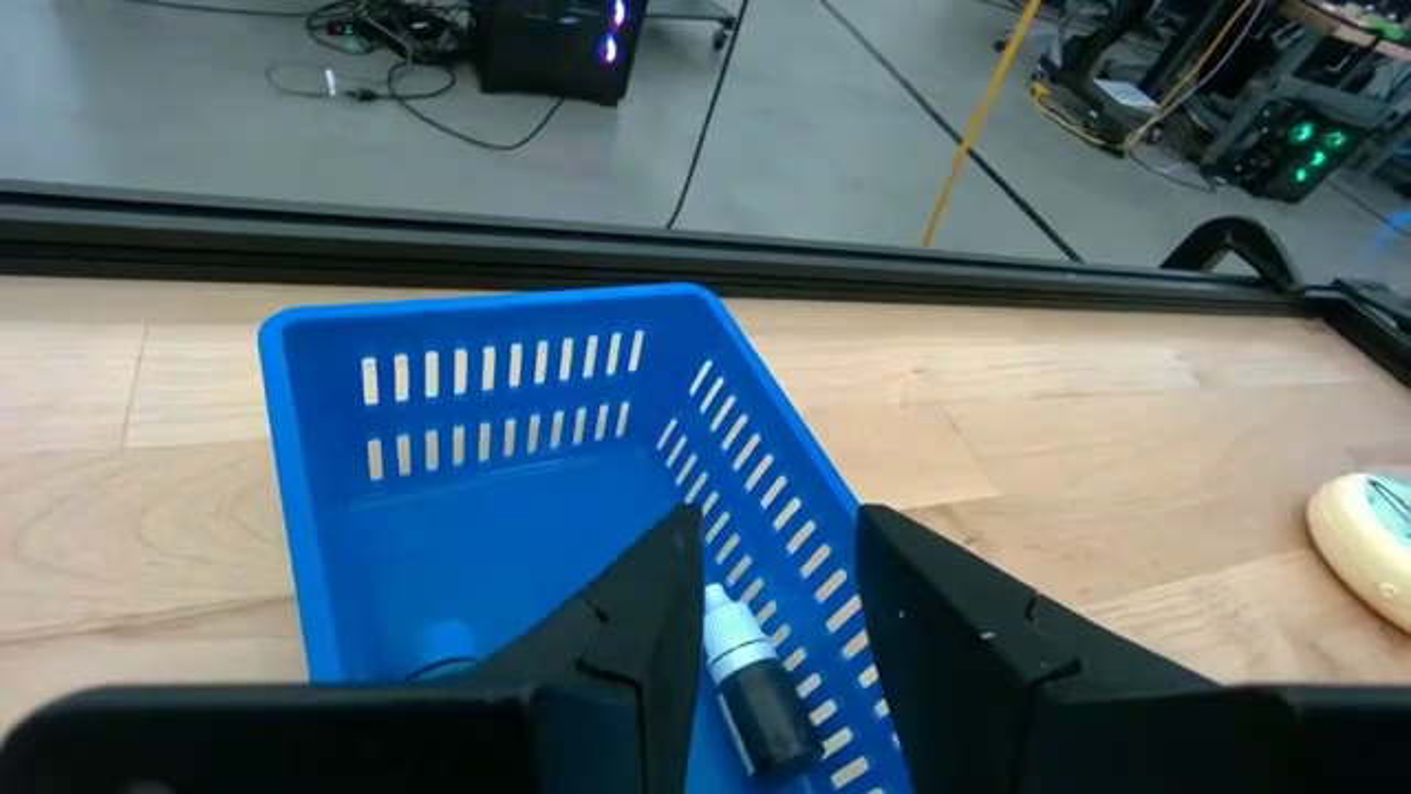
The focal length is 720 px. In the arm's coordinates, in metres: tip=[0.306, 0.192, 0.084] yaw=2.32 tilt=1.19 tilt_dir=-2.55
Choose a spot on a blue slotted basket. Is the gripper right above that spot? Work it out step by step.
Blue slotted basket: at (554, 486)
Where the gripper would land: (619, 744)
Gap right in the image ≈ -0.027 m
Gap up in the image ≈ 0.069 m
Image right, in the arm's axes = (cos(yaw), sin(yaw)) = (cos(2.32), sin(2.32)) = (-0.681, 0.732)
Image up, in the arm's axes = (-sin(yaw), cos(yaw)) = (-0.732, -0.681)
Move = gap right * image right + gap up * image up = -0.027 * (-0.681, 0.732) + 0.069 * (-0.732, -0.681) = (-0.032, -0.067) m
Goal = tip + move = (0.306, 0.192) + (-0.032, -0.067) = (0.274, 0.125) m
Distance to move = sqrt((-0.032)^2 + (-0.067)^2) = 0.074 m
Lined up (within 0.02 m)? 0.074 >= 0.02, so no
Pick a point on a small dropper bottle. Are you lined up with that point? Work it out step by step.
Small dropper bottle: at (750, 671)
Where the gripper would land: (619, 744)
Gap right in the image ≈ 0.026 m
Gap up in the image ≈ 0.014 m
Image right, in the arm's axes = (cos(yaw), sin(yaw)) = (cos(2.32), sin(2.32)) = (-0.681, 0.732)
Image up, in the arm's axes = (-sin(yaw), cos(yaw)) = (-0.732, -0.681)
Move = gap right * image right + gap up * image up = 0.026 * (-0.681, 0.732) + 0.014 * (-0.732, -0.681) = (-0.028, 0.009) m
Goal = tip + move = (0.306, 0.192) + (-0.028, 0.009) = (0.278, 0.201) m
Distance to move = sqrt((-0.028)^2 + 0.009^2) = 0.029 m
Lined up (within 0.02 m)? 0.029 >= 0.02, so no
